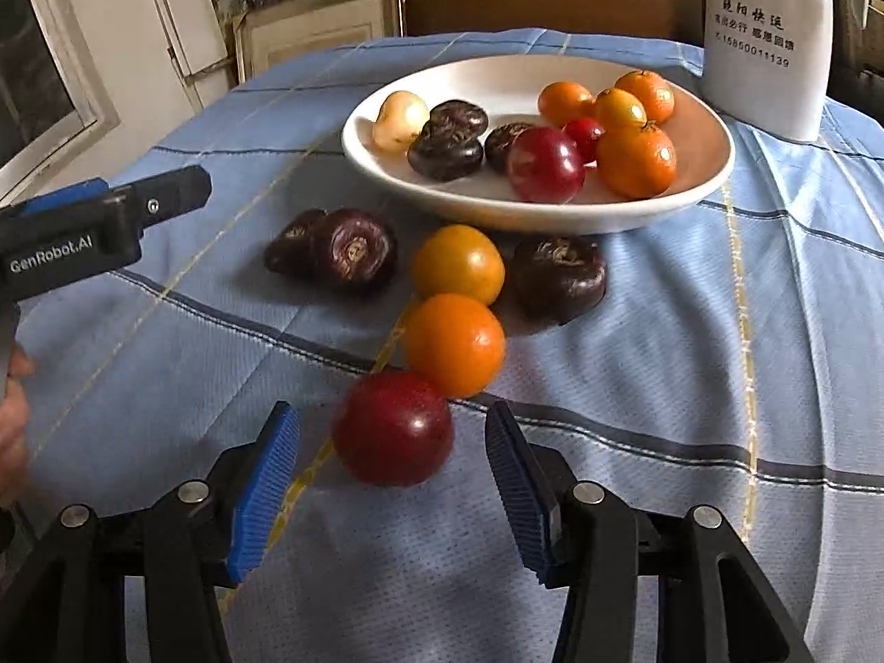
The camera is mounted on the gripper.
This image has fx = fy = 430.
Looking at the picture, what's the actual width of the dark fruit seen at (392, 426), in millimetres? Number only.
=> 37
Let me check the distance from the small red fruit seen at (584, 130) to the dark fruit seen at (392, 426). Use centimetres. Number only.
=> 19.7
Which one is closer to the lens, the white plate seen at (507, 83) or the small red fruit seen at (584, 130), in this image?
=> small red fruit
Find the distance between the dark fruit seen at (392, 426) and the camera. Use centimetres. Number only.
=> 11.8
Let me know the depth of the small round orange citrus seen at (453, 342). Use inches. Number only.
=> 5.4
